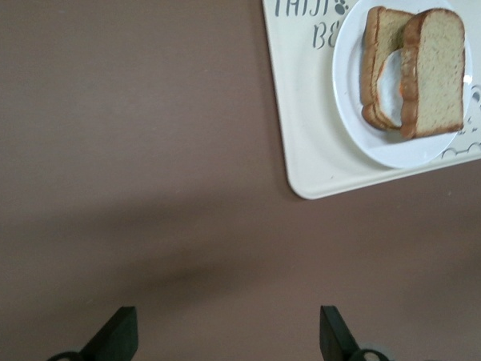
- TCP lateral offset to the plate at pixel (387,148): right: 7.8 inches
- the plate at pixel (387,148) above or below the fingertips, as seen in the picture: above
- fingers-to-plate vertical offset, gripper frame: up: 4.1 inches
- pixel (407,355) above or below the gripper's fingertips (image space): below
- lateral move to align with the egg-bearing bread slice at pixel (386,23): right: 6.7 inches
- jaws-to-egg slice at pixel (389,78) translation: right: 7.1 inches; up: 7.3 inches; forward: 8.9 inches
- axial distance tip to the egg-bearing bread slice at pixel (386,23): 8.5 inches
